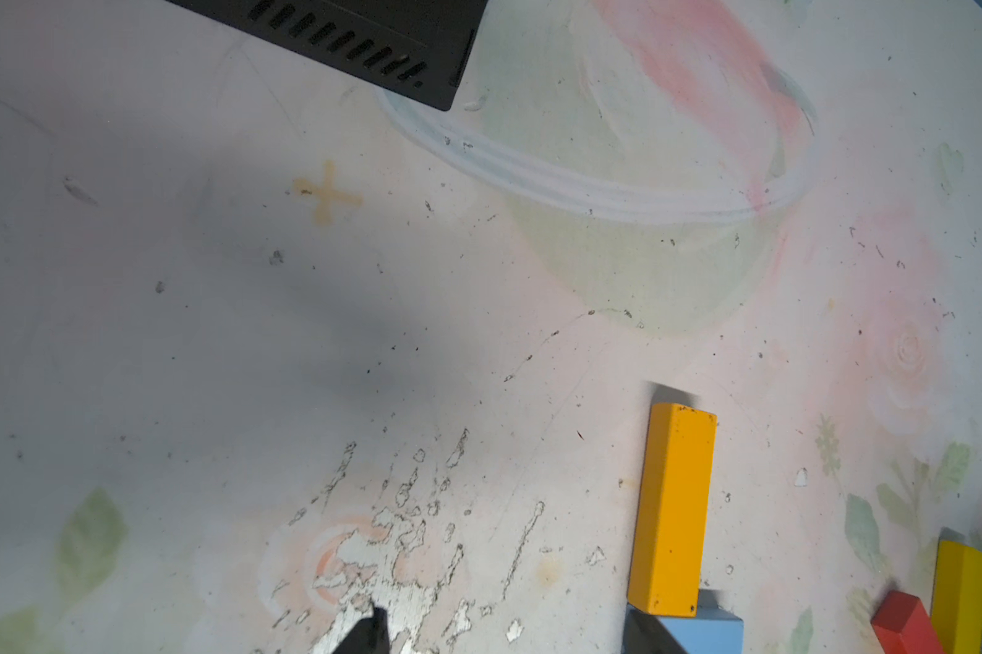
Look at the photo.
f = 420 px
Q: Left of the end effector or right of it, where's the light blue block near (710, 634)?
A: Right
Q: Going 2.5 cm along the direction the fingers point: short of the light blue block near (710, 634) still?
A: Yes
